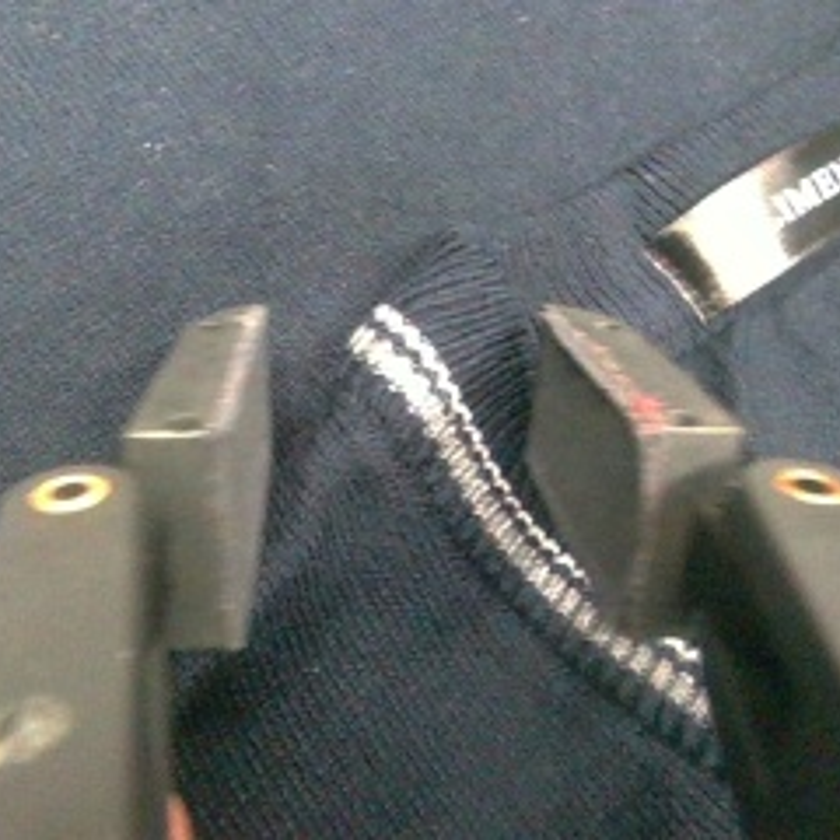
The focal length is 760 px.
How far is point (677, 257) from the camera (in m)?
0.118
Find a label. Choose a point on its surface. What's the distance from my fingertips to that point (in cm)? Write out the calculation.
Where the fingertips would meet: pixel (397, 387), depth ~ 10.8 cm
Label: pixel (820, 190), depth ~ 13.0 cm
Ahead = object depth - fingertip depth = 13.0 - 10.8 = 2.2 cm
Right of the fingertips ~ 7.4 cm
Down from the fingertips ~ -3.5 cm
Total distance = sqrt(ahead**2 + right**2 + down**2) = sqrt(2.2**2 + 7.4**2 + (-3.5)**2) = 8.5 cm
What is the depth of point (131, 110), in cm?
10.5
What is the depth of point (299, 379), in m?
0.100
